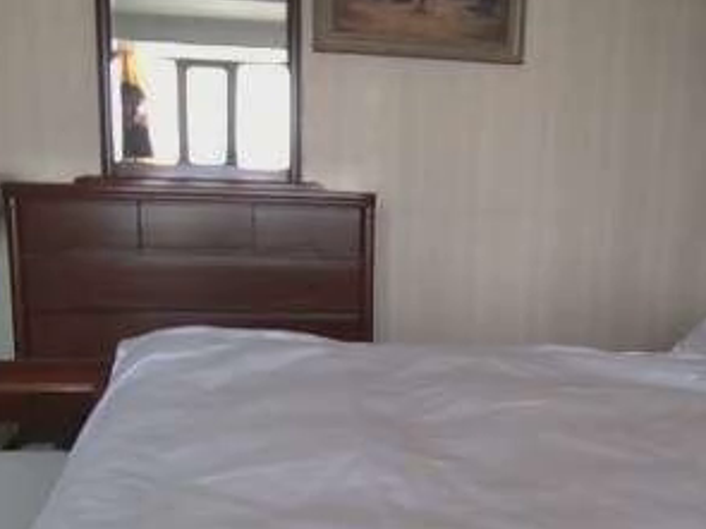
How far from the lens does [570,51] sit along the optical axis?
3724 mm

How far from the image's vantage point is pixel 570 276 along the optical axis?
3.789m

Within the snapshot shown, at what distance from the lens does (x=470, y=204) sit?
3.731 meters

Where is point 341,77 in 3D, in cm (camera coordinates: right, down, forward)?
(-3.2, -67.8, 364.3)

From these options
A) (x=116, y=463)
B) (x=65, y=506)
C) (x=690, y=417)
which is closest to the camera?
(x=65, y=506)

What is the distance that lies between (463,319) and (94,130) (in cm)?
150.5

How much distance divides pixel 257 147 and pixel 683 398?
8.240 feet

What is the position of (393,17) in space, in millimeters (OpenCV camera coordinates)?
(161, -896, 3634)

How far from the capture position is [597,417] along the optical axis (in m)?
1.187

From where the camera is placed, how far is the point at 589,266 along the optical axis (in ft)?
12.454

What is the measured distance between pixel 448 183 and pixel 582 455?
2.753 meters

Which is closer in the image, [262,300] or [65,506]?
[65,506]

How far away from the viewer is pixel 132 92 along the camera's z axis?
353.3cm

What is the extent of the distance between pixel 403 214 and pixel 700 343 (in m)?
1.908

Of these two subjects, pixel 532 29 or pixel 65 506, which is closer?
pixel 65 506

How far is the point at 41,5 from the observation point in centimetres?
352.6

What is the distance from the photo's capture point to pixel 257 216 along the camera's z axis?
3.196 m

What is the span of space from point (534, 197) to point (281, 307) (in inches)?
45.95

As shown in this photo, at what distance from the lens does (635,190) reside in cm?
379.0

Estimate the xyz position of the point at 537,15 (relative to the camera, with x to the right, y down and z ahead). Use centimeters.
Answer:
(71.0, -94.5, 370.0)

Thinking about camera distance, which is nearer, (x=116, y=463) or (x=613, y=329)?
(x=116, y=463)

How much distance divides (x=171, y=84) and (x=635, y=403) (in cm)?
262.6

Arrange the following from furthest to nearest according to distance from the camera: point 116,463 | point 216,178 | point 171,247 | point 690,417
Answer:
point 216,178, point 171,247, point 690,417, point 116,463
